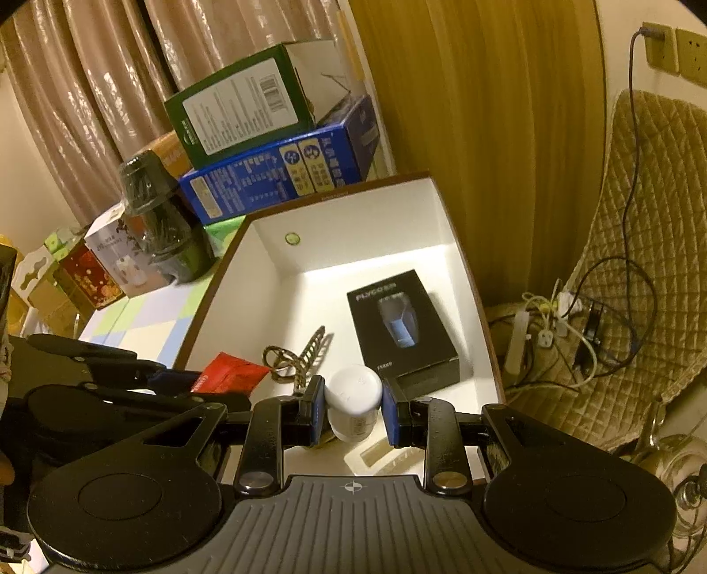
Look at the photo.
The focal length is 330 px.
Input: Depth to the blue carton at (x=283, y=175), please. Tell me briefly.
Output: Depth: 42.9cm.
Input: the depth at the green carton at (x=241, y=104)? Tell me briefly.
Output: Close to 36.0cm.
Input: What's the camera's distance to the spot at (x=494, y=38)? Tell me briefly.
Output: Roughly 40.5cm from the viewpoint.
